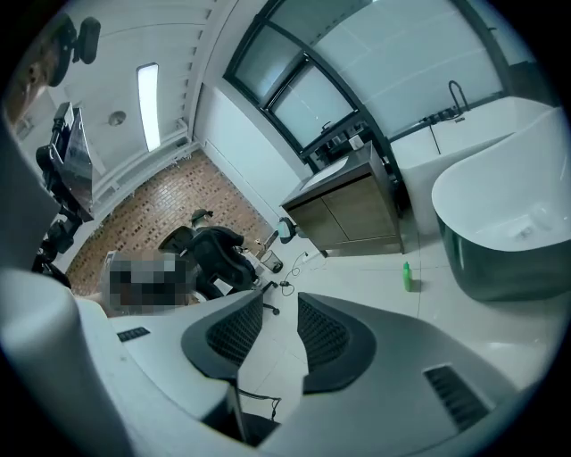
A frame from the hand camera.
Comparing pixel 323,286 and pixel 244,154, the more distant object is pixel 244,154.
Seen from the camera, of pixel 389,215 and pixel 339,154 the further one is pixel 339,154.
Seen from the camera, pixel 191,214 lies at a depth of 6.5 ft.
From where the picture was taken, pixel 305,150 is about 5.2 ft away.
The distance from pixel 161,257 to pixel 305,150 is 5.9 ft.
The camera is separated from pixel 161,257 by 0.4 ft.
